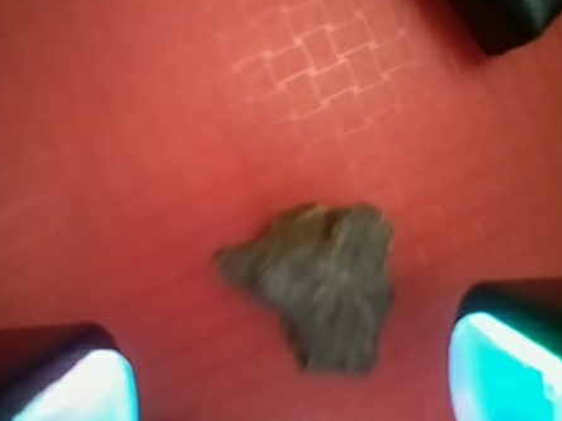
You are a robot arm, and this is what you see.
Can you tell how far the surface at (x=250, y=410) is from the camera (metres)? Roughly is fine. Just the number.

0.11

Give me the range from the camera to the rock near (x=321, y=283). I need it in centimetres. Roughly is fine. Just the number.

8

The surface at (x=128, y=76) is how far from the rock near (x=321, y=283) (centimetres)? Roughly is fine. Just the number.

7

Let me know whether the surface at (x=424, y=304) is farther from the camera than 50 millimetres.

Yes.

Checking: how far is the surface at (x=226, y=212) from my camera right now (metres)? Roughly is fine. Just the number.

0.11

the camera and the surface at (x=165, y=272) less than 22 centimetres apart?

Yes.

